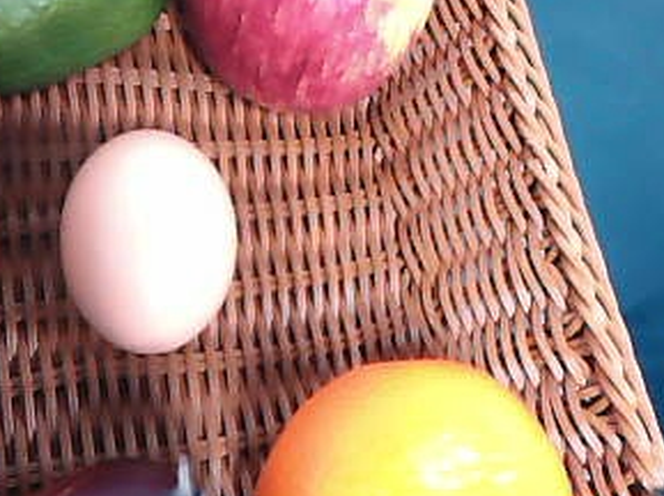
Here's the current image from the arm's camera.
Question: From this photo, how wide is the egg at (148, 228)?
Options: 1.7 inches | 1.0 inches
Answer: 1.7 inches

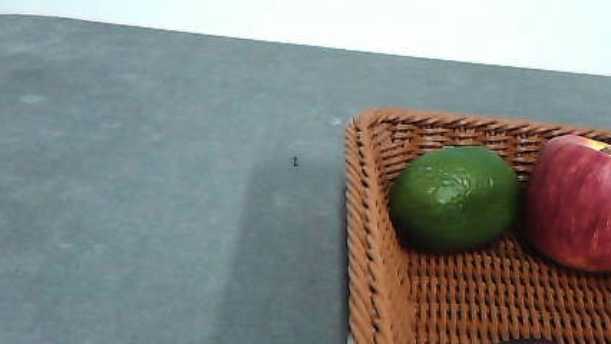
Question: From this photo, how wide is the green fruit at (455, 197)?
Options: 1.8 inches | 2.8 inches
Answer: 2.8 inches

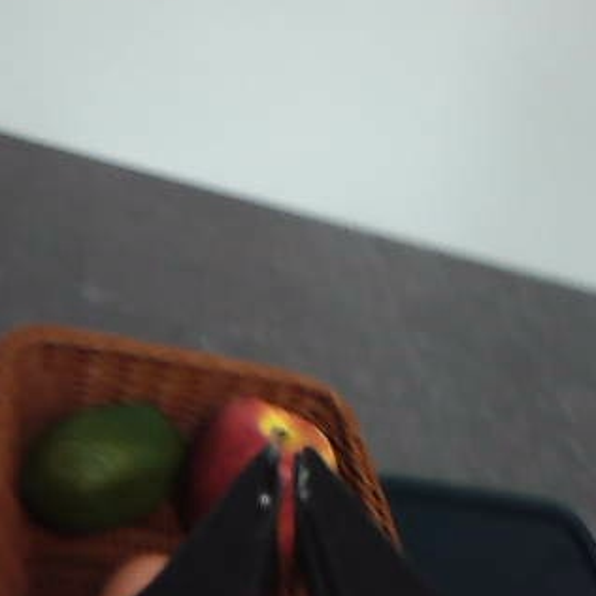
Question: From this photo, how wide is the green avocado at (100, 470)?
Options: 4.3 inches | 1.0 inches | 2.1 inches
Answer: 2.1 inches

